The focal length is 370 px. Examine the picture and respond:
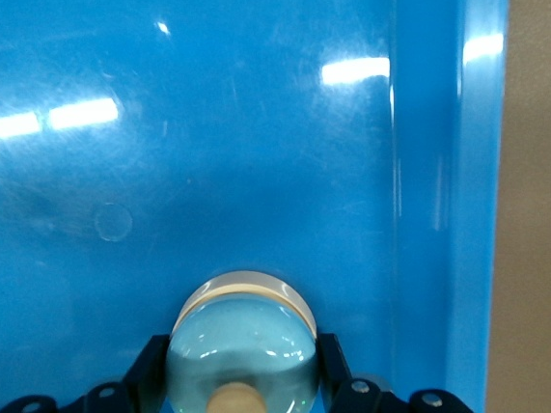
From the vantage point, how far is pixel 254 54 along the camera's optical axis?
135 millimetres

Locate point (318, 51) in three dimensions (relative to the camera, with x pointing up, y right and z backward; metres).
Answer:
(0.055, 0.015, -0.134)

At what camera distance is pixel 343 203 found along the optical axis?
14.4cm

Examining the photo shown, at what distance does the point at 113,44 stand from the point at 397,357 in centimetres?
16.5

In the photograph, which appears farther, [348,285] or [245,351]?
[348,285]

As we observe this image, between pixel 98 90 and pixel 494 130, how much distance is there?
13.5cm

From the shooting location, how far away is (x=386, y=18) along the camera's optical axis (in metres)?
0.132

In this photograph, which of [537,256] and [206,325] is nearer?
[206,325]

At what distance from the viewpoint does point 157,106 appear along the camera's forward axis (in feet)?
0.454

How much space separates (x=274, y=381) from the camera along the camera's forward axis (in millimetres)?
123

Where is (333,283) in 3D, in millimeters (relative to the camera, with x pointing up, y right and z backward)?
(-31, 23, -150)

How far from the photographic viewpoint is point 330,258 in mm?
149

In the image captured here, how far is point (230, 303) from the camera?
132 millimetres

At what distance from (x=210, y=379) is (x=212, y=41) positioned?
0.384ft

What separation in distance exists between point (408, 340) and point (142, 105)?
13.7 cm

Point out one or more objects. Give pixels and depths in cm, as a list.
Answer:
- blue tray (458,173): 11.5 cm

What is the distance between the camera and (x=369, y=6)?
13.1cm
